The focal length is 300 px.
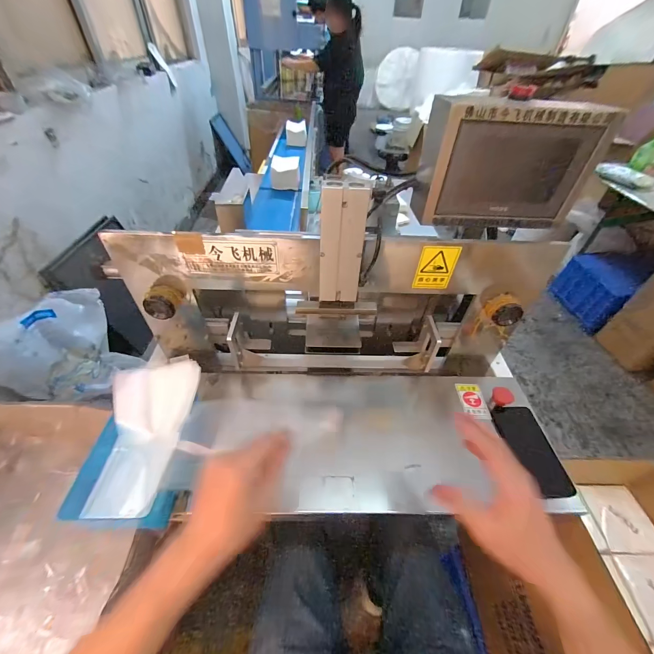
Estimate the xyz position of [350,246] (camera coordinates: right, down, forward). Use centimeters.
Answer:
(3.4, -11.6, 43.0)

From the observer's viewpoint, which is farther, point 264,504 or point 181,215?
point 181,215

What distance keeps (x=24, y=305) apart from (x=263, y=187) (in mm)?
1054

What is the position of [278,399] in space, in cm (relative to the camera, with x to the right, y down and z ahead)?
(-10.3, 15.5, 63.4)

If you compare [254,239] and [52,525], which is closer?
[254,239]

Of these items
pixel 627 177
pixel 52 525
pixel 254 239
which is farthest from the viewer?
pixel 627 177

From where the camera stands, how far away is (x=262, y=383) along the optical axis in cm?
64.4

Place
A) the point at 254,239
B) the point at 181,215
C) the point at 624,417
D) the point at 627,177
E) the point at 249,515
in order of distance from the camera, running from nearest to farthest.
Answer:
the point at 249,515 → the point at 254,239 → the point at 624,417 → the point at 627,177 → the point at 181,215

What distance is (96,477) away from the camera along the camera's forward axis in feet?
1.437

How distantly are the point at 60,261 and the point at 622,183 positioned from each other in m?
2.844

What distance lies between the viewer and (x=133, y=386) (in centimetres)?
48.7

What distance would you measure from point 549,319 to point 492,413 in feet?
4.885

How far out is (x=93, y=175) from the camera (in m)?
1.491

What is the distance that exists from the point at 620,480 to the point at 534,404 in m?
0.912

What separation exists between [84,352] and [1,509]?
678 millimetres

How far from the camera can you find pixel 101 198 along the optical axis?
154.6 cm

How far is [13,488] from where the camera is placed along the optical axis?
0.631 meters

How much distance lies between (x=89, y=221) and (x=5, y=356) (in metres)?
0.807

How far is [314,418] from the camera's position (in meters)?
0.646

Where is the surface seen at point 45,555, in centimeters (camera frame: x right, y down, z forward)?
(-54.7, 44.4, 57.3)

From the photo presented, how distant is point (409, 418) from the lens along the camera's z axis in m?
0.635

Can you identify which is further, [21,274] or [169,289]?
[21,274]

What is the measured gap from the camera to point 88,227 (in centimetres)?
149.2
